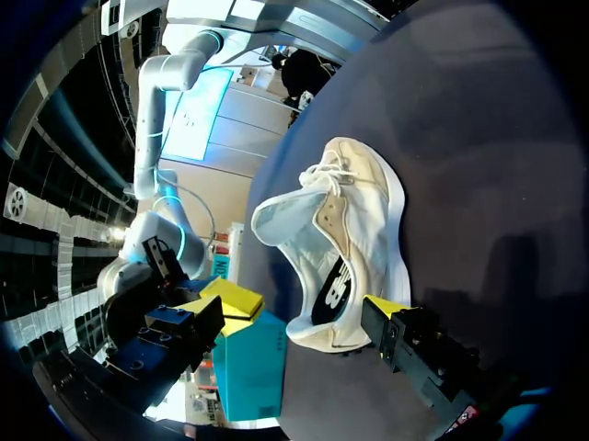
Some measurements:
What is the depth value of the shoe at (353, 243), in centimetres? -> 16.2 cm
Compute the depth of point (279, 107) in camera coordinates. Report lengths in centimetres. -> 261.3 cm
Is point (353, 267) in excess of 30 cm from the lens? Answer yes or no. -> no
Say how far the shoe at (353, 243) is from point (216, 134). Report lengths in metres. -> 2.560 m
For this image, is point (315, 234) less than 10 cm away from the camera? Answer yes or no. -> no
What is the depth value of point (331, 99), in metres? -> 0.409 m
